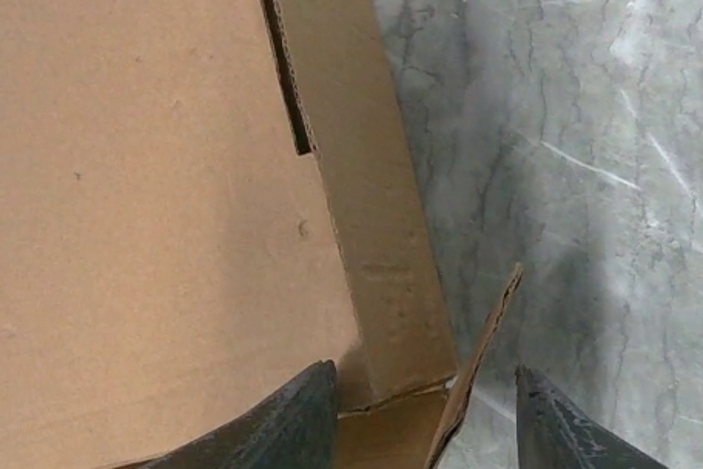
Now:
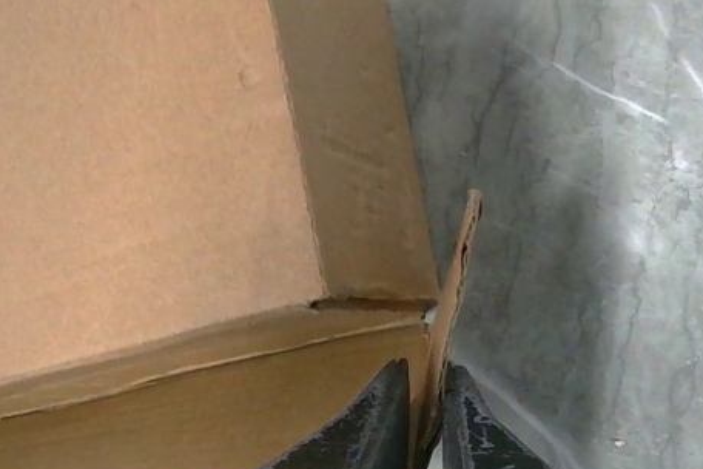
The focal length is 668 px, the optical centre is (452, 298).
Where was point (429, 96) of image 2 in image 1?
[439, 173]
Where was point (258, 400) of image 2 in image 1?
hidden
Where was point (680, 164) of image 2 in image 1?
[653, 223]
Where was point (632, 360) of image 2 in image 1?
[624, 387]
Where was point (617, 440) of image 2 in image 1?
hidden
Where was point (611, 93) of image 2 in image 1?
[591, 165]
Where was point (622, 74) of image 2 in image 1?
[599, 150]
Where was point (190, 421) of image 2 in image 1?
out of view
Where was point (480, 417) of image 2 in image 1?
on the gripper
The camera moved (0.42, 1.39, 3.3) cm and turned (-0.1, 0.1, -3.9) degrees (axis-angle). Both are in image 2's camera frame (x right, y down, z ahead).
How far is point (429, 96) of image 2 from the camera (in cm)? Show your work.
In image 1: (439, 173)
Lens distortion: small
Corrected for the turn = (439, 173) rotated by (0.1, -0.1, 3.9) degrees = (446, 171)
Shift in y = 171 − 96 = 75 px
Pixels from centre = 171 − 298 = -127 px
Depth = (focal length × move down − pixels from centre × move ahead) / shift = (668 × 1.39 − (-127) × 3.3) / 75 = (928.52 − (-419.1)) / 75 = 1347.62 / 75 = 18.0 cm
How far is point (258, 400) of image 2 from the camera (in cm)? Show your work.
In image 1: hidden, so can't triangulate
Depth ≈ 17.4 cm
